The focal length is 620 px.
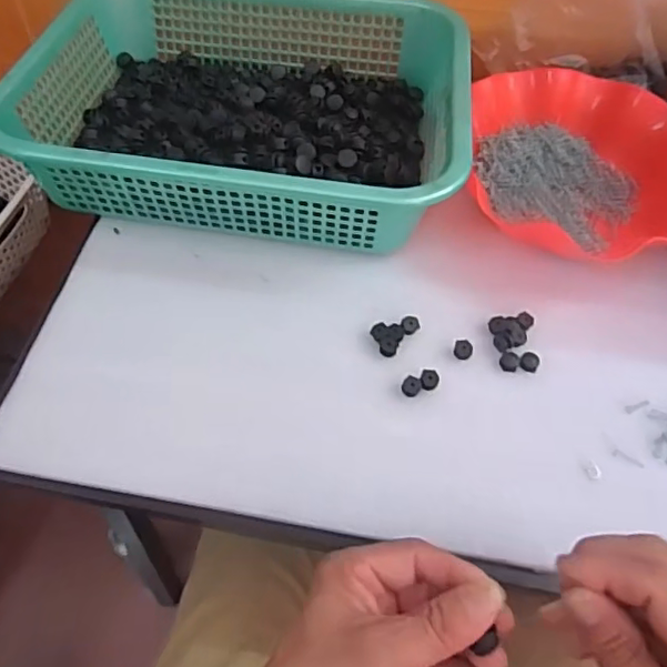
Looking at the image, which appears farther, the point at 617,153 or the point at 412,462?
the point at 617,153

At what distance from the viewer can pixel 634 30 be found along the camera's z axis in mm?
537

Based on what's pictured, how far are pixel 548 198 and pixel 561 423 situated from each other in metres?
0.209

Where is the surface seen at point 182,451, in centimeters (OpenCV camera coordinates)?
(-10.6, 7.9, 44.7)

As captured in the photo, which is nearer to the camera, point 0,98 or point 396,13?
point 0,98

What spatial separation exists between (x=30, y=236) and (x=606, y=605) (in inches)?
28.16

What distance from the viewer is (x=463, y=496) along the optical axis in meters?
0.445

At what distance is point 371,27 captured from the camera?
1.995ft

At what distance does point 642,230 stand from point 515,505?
27.3 centimetres

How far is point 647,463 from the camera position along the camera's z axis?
17.68 inches

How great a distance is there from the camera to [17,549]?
3.494 ft

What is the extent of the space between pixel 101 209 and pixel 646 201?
0.480 metres

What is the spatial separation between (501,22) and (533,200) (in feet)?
0.623

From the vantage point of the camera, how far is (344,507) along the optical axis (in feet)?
1.454

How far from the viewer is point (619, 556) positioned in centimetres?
30.6

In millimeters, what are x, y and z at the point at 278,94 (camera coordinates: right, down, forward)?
(-56, -241, 597)

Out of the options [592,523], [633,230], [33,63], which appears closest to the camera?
[592,523]

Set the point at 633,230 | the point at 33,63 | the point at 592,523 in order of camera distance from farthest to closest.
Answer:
1. the point at 633,230
2. the point at 33,63
3. the point at 592,523

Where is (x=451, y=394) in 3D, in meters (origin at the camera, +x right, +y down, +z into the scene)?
(0.084, 0.041, 0.469)

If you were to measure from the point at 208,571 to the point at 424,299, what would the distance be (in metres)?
0.297

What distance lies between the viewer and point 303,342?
0.478 meters

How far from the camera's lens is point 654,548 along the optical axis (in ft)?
1.010

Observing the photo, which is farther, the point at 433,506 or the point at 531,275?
the point at 531,275
